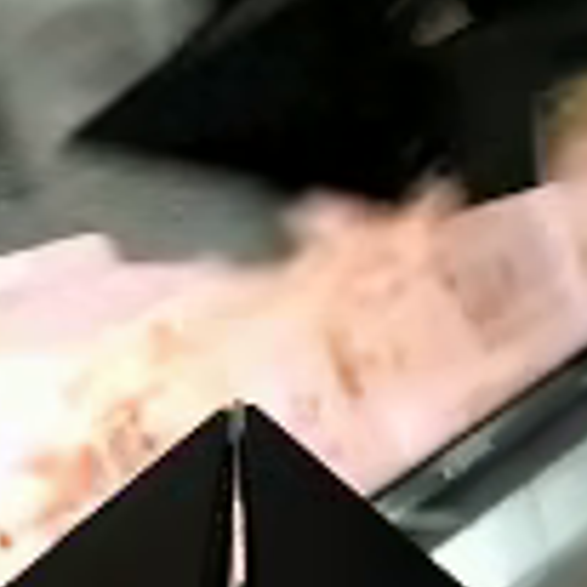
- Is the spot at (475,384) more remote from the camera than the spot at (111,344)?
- yes
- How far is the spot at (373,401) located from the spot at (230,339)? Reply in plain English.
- The segment joining the spot at (373,401) and the spot at (230,339) has a length of 0.077 m.
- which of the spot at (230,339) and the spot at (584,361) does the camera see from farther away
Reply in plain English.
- Of the spot at (230,339) and the spot at (584,361), the one sitting further away is the spot at (584,361).
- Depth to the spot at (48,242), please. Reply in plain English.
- In this image, the depth of the spot at (48,242) is roughly 0.489 m.
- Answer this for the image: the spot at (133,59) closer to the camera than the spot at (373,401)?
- yes
